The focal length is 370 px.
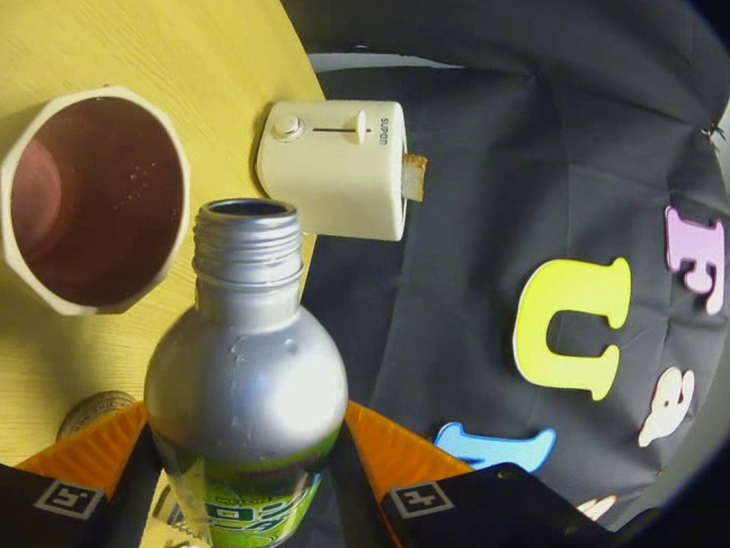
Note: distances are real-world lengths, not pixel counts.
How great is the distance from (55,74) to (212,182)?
18.8 centimetres

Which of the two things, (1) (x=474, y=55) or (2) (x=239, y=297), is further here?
(1) (x=474, y=55)

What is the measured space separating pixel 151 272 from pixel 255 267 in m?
0.06

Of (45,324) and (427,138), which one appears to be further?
(427,138)

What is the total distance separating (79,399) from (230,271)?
206mm

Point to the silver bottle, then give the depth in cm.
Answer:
(246,380), 8.5 cm

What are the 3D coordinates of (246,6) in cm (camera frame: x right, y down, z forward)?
(-10.8, -36.6, 31.2)

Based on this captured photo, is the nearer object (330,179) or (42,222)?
(42,222)

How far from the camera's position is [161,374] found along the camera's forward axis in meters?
0.09

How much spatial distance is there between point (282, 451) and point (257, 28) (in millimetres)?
486

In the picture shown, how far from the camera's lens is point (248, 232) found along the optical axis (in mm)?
80

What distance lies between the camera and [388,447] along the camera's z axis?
10.9 centimetres

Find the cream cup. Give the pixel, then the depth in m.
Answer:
(73, 200), 0.137 m

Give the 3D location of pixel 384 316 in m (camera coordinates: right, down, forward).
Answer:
(0.039, 0.090, 0.693)

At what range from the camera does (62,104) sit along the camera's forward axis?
62mm

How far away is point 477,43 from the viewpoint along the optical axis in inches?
27.38

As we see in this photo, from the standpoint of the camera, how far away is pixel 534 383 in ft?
2.10

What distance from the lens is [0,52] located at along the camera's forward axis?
81 mm

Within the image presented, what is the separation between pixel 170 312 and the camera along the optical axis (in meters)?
0.27

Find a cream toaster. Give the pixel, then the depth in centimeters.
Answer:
(335, 168), 36.2 centimeters
